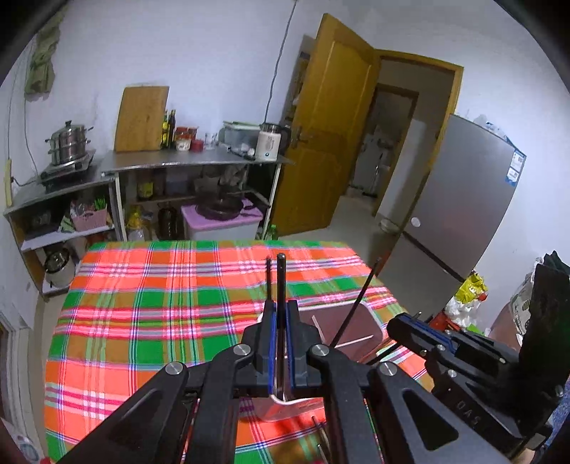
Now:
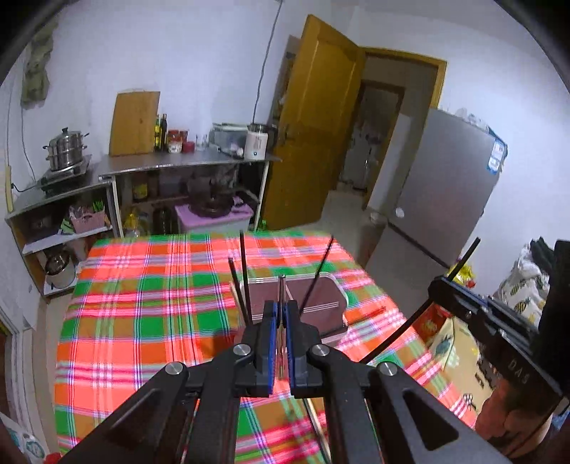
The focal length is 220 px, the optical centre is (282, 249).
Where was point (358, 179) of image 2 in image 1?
[368, 185]
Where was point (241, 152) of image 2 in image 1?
[252, 153]
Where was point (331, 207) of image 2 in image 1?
[341, 213]
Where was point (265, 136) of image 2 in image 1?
[278, 136]
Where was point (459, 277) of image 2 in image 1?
[472, 290]
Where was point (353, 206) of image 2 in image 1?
[363, 213]
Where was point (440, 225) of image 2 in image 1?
[457, 237]
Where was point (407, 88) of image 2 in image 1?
[420, 93]
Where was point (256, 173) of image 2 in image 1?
[266, 175]
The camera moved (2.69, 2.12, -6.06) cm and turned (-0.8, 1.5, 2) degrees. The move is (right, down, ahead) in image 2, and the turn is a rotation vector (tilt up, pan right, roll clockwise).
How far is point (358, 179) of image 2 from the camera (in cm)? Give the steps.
Same point in image 1: (368, 185)
Lens distortion: too large to triangulate
Estimated depth ≈ 378.1 cm
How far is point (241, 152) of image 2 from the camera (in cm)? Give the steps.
Same point in image 1: (252, 153)
Lens distortion: too large to triangulate
Estimated depth ≈ 136.8 cm
